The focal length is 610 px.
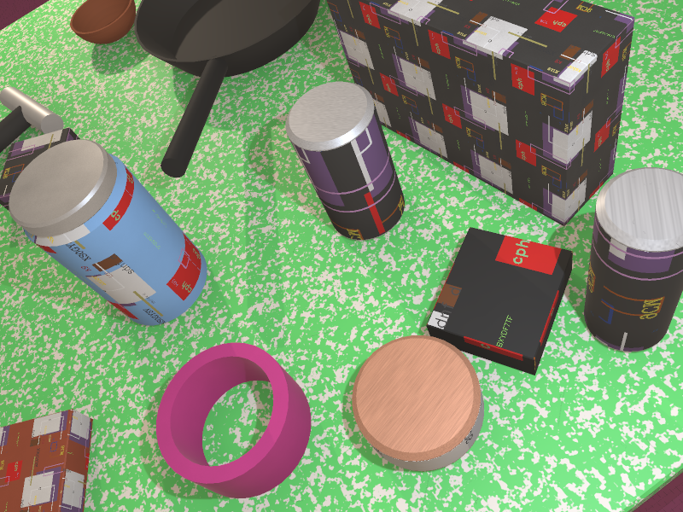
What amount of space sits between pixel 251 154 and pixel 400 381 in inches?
11.99

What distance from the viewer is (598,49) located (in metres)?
0.354

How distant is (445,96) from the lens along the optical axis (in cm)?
45.7

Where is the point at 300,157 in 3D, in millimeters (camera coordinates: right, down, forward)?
(-30, -72, 442)

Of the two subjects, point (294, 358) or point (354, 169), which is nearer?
point (354, 169)

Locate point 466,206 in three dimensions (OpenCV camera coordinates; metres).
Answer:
(0.103, -0.041, 0.502)

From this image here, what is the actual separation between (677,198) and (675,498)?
76.9cm

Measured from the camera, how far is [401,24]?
1.412 feet

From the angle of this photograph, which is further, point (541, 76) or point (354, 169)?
point (354, 169)

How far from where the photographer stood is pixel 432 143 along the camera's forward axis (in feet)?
1.733

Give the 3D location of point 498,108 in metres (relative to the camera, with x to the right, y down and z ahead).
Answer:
(0.108, -0.102, 0.418)

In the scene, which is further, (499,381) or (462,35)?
(499,381)

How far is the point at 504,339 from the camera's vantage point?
1.322ft

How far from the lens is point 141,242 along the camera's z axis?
449mm

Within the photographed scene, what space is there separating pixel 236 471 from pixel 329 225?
0.226 meters

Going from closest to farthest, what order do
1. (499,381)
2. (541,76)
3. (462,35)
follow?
(541,76) < (462,35) < (499,381)

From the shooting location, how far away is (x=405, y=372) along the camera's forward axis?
403 millimetres

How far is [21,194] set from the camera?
42.5cm

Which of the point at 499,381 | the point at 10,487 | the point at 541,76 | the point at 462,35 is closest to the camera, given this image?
the point at 541,76

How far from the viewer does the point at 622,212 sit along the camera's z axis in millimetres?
310

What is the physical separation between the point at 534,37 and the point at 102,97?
54.6cm

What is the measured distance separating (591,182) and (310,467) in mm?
293
